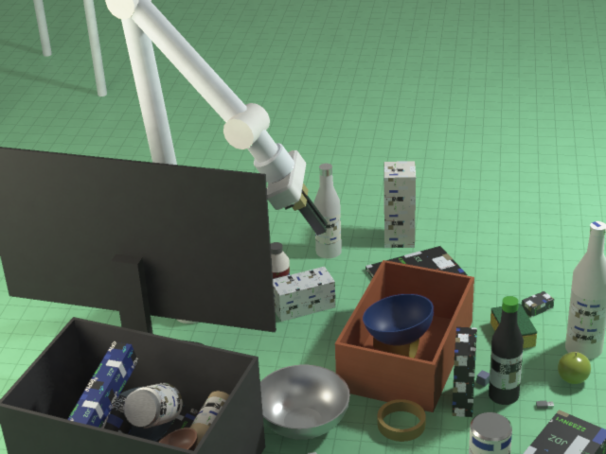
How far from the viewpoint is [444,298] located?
2449 mm

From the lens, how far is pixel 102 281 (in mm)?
2288

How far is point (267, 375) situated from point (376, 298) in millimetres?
331

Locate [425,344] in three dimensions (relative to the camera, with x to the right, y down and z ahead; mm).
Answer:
(256, 246, 2403)

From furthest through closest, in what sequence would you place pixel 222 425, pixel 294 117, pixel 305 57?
1. pixel 305 57
2. pixel 294 117
3. pixel 222 425

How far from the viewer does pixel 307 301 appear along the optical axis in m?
2.49

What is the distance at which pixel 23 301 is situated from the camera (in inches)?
102.17

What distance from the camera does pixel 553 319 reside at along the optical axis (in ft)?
8.08

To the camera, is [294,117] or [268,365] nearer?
[268,365]

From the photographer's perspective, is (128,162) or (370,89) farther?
(370,89)

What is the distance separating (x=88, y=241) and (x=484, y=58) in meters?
1.74

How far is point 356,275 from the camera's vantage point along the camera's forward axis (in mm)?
2626

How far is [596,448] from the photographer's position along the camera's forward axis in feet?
6.72

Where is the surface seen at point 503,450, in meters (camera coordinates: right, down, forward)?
(0.353, 0.395, 2.028)

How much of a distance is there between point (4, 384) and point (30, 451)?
381 millimetres

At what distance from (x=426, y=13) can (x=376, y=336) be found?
6.245ft

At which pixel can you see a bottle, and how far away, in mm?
(506, 356), 2176 mm

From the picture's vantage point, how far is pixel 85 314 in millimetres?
2544
